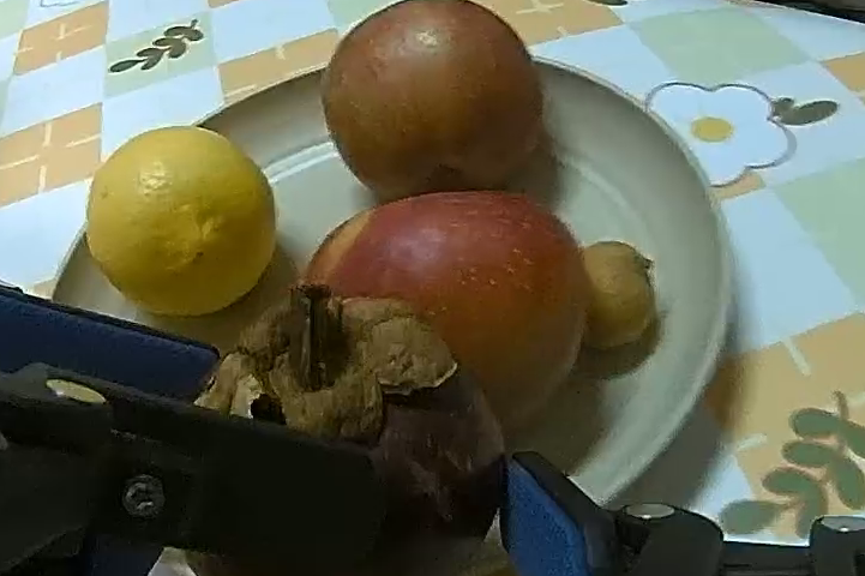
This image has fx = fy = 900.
Query: From the lemon seen at (178, 209), in which camera directions and by how much does the beige plate seen at (611, 171) lie? Left/right, up/down, forward/back please.
[A] 0.12 m to the right, then 0.01 m up, then 0.02 m forward
[B] 0.12 m to the left, then 0.01 m up, then 0.02 m forward
Result: [A] 0.12 m to the right, then 0.01 m up, then 0.02 m forward
Query: Is the lemon under 0.1 m wide?
[A] No
[B] Yes
Result: [B] Yes
